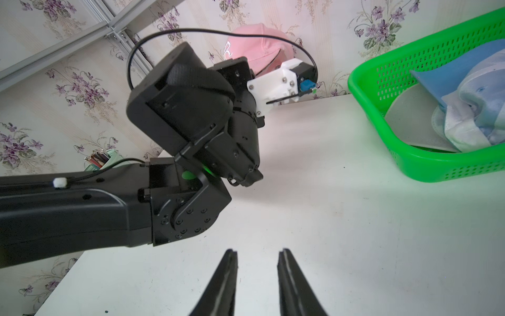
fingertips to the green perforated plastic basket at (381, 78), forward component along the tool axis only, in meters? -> 0.340 meters more.
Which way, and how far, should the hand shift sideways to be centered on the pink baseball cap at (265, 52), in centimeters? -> 1.8 centimeters to the right.
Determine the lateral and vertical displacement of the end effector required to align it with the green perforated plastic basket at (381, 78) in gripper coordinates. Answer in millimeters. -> Go 263 millimeters to the right and 60 millimeters up.
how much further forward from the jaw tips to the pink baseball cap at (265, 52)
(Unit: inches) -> 12.6 inches.
